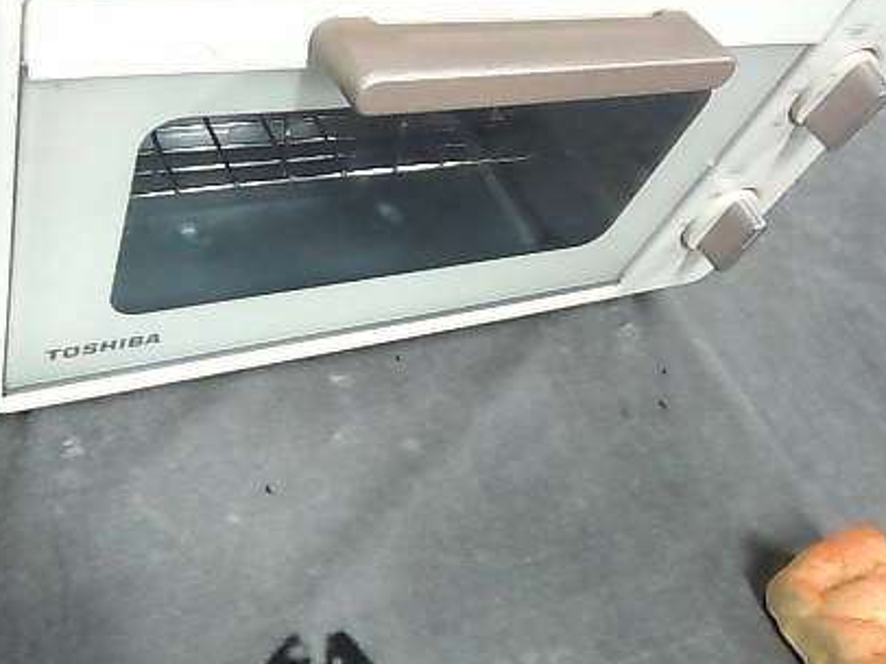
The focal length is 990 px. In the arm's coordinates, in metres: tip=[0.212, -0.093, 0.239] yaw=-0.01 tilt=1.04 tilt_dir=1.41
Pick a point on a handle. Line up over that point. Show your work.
Handle: pixel (437, 66)
Where the gripper would land: below the picture
Error right in the picture ~ 0.035 m
Error up in the picture ~ 0.170 m
Picture right, in the arm's axes = (cos(yaw), sin(yaw)) = (cos(-0.01), sin(-0.01)) = (1.000, -0.010)
Picture up, in the arm's axes = (-sin(yaw), cos(yaw)) = (0.010, 1.000)
Move = error right * picture right + error up * picture up = 0.035 * (1.000, -0.010) + 0.170 * (0.010, 1.000) = (0.037, 0.170) m
New position = tip + move = (0.212, -0.093) + (0.037, 0.170) = (0.249, 0.077) m
Distance to move = sqrt(0.037**2 + 0.170**2) = 0.174 m
Lined up before moving (within 0.02 m)? 0.174 >= 0.02, so no
